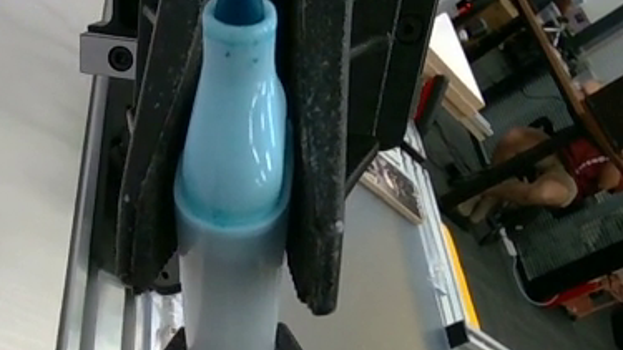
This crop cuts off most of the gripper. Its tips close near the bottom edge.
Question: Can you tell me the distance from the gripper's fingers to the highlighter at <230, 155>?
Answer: 84 mm

